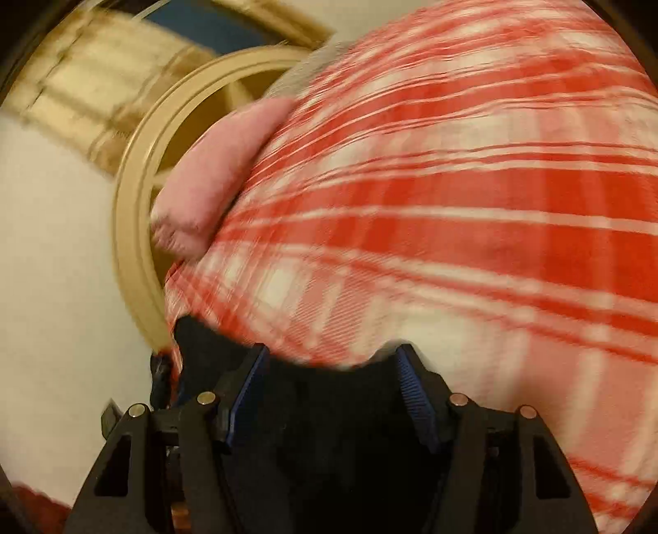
[request] So how far away from us is the spot at pixel <517, 173> in this picture in inches? Answer in JSON.
[reply] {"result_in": 4.3}
[request] Is it the spot at pixel <278, 284> or the spot at pixel <537, 219> that's closer to the camera? Answer in JSON.
[reply] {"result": "spot at pixel <537, 219>"}
[request] Which is farther out, the spot at pixel <305, 91> or the spot at pixel <362, 437>? Answer in JSON.
[reply] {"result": "spot at pixel <305, 91>"}
[request] Checking: how far is the spot at pixel <362, 437> from the spot at pixel <203, 206> in inches? Answer in JSON.
[reply] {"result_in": 23.8}
[request] How far from the camera would you say the spot at pixel <203, 206> is in inches? Answer in JSON.
[reply] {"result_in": 21.5}
[request] If you measured straight from the spot at pixel <278, 284> to the spot at pixel <469, 265> with a ruler, what would you get in inches? Answer in JSON.
[reply] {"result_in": 7.1}
